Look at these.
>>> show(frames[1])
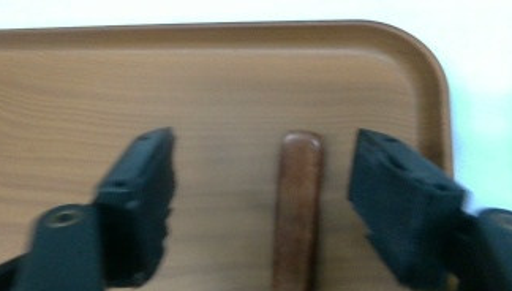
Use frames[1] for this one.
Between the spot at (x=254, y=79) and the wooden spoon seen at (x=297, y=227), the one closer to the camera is the wooden spoon seen at (x=297, y=227).
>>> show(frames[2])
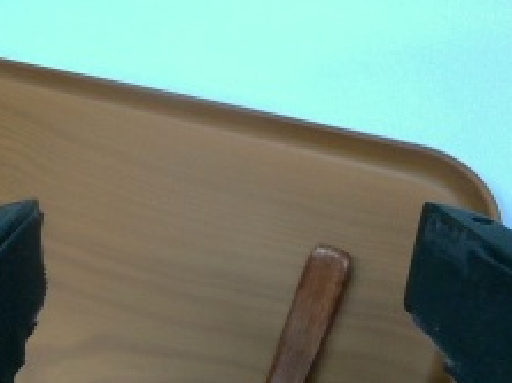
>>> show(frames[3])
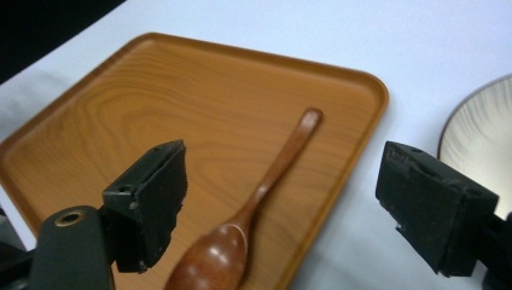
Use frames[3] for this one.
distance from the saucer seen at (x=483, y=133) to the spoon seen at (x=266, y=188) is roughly 14.9 centimetres
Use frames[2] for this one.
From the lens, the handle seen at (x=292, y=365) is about 18.3 centimetres away.
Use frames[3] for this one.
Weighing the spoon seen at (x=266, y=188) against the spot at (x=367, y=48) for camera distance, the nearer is the spoon seen at (x=266, y=188).
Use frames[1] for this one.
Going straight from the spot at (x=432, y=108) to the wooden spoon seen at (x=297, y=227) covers 6.9 centimetres.
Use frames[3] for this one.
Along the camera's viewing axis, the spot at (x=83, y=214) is 6.4 centimetres out.
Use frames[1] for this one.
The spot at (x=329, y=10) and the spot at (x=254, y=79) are 5.3 centimetres apart.
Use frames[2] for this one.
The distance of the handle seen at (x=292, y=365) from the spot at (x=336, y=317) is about 2.5 centimetres.
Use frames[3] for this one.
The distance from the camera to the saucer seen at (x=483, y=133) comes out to 17.0 centimetres.
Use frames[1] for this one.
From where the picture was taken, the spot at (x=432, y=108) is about 13.8 centimetres away.
